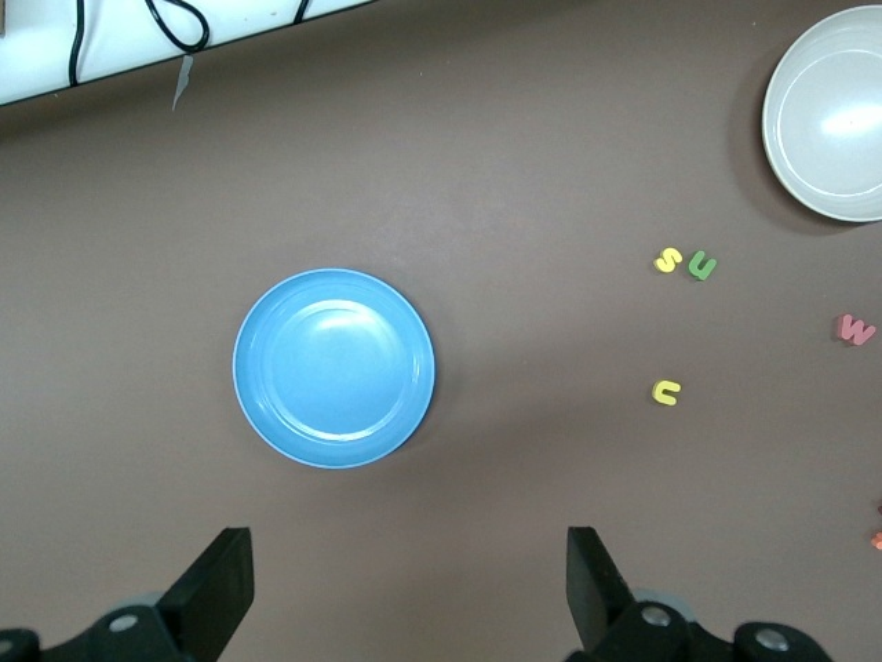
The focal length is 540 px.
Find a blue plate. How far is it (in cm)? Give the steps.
Pixel: (332, 355)
Edges: (233, 368), (433, 368)
Apparent size = 433 − 233 = 200 px
Real size ≈ 19.7 cm
Distance from the camera = focal length × real size ÷ apparent size = 540 × 19.7 ÷ 200 = 53.2 cm
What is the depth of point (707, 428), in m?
0.550
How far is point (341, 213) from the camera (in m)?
0.534
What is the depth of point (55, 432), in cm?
55.2
